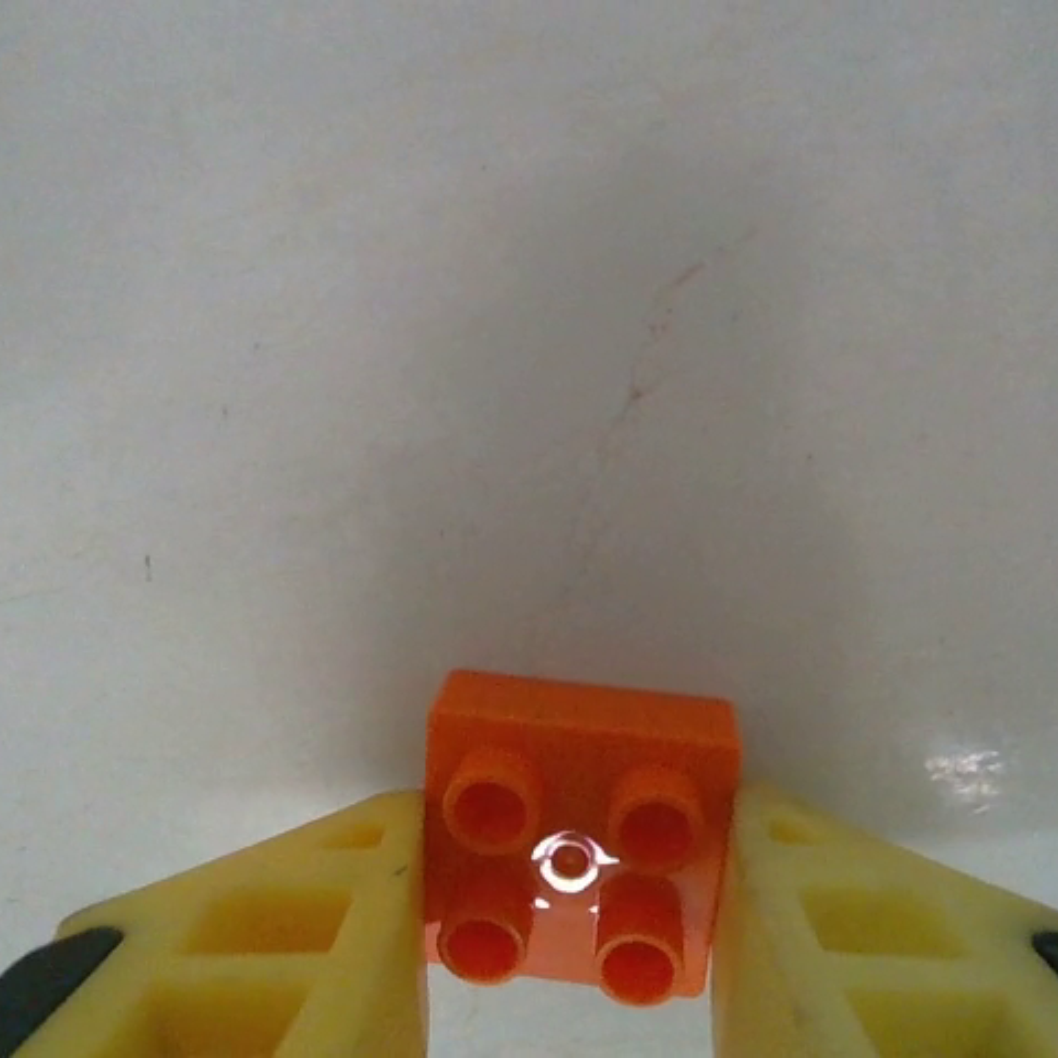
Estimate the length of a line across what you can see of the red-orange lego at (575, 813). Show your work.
Real size ≈ 3.3 cm
Edge pixels: (557, 980), (590, 686)
Size in pixels = √((590 - 557)² + (980 - 686)²) = 296 px
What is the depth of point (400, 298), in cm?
8.4
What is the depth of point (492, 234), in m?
0.08
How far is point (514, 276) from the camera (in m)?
0.08
